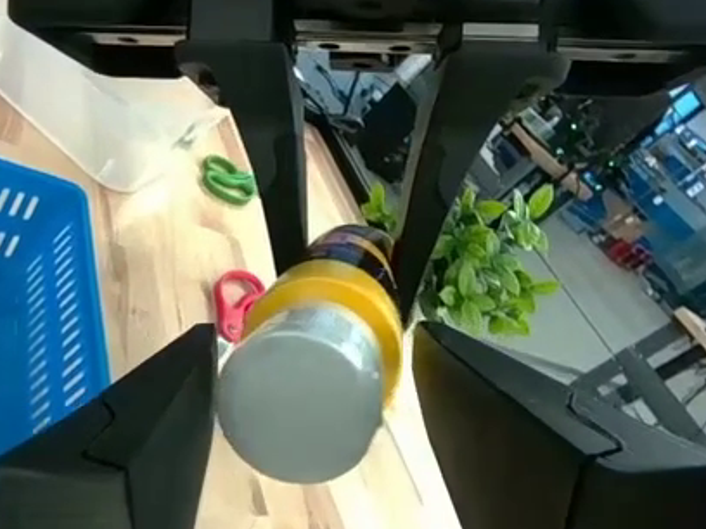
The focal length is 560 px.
- distance camera the spot at pixel (208, 147)
Use a full sentence.
- The camera is separated from the spot at pixel (208, 147) by 0.525 meters.
- Please report the distance between the lens and the spot at pixel (449, 516). Use a full sentence.
- The spot at pixel (449, 516) appears at a camera distance of 0.418 meters.
- From where the camera is, is the spot at pixel (319, 265) the more distant one compared to the spot at pixel (547, 484)? Return a boolean.
- True
- Which is nearest the camera out of the spot at pixel (665, 457) and the spot at pixel (360, 261)? Use a full sentence.
- Between the spot at pixel (665, 457) and the spot at pixel (360, 261), the one more in the foreground is the spot at pixel (665, 457).
- Tell me the distance from the viewpoint to the spot at pixel (630, 123). Use a full sentence.
- Seen from the camera, the spot at pixel (630, 123) lies at a depth of 3.448 meters.
- Tell me how far it is between the spot at pixel (449, 516) and the spot at pixel (630, 123). Use a full sentence.
- The 3D distance between the spot at pixel (449, 516) and the spot at pixel (630, 123) comes to 3.527 meters.
